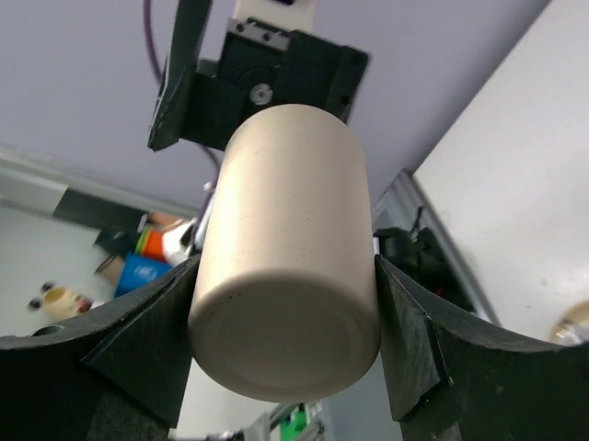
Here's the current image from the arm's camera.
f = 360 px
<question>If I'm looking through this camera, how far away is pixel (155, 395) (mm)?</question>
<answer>100 millimetres</answer>
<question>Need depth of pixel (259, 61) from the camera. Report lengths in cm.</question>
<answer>27.8 centimetres</answer>
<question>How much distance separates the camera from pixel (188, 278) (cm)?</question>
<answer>12.6 centimetres</answer>
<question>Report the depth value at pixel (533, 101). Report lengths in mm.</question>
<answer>602 millimetres</answer>
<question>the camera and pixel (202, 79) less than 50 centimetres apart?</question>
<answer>yes</answer>
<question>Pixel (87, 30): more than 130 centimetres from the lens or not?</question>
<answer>no</answer>
